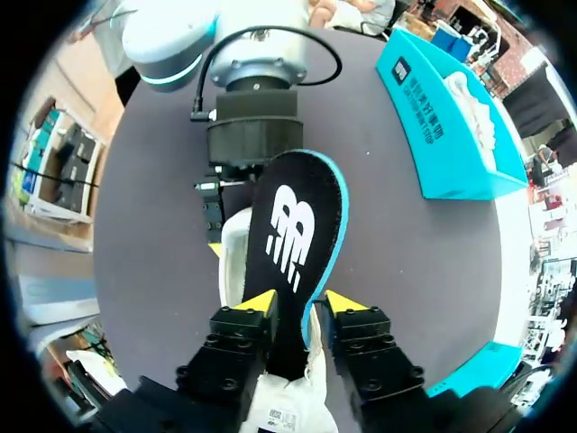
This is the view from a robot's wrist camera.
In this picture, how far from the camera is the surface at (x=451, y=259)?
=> The surface at (x=451, y=259) sits about 268 mm away.
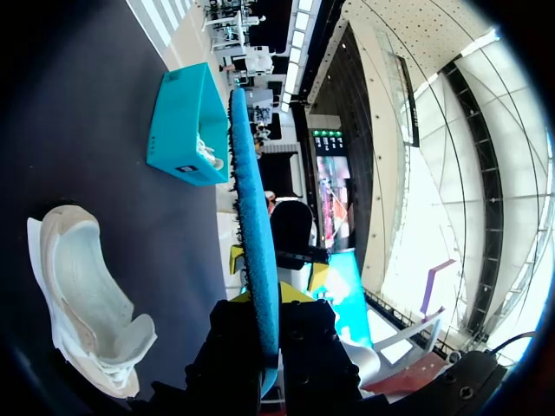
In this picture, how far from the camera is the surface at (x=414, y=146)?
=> The surface at (x=414, y=146) sits about 4182 mm away.
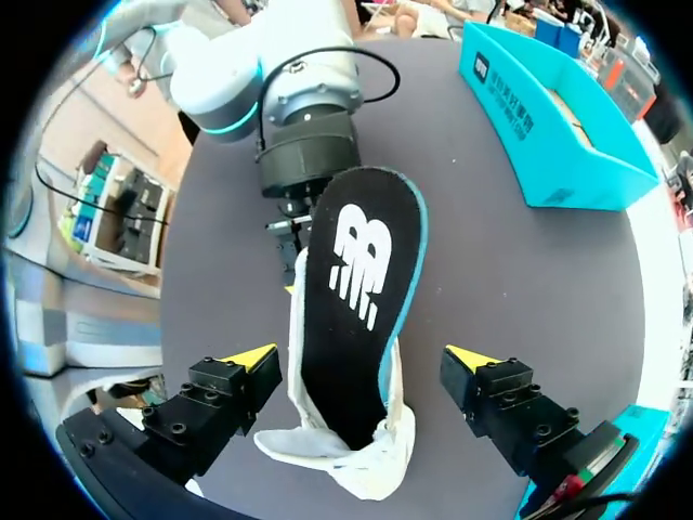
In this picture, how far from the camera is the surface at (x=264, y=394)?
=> The surface at (x=264, y=394) sits about 88 mm away.
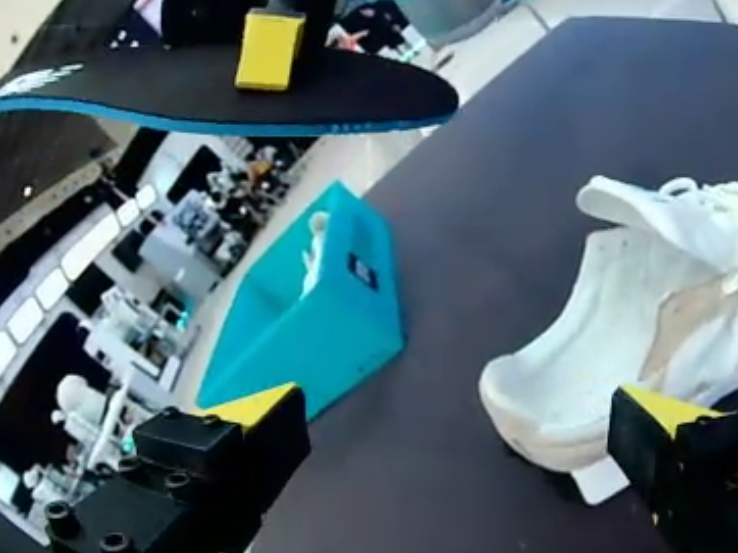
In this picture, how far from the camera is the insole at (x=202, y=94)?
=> The insole at (x=202, y=94) sits about 150 mm away.
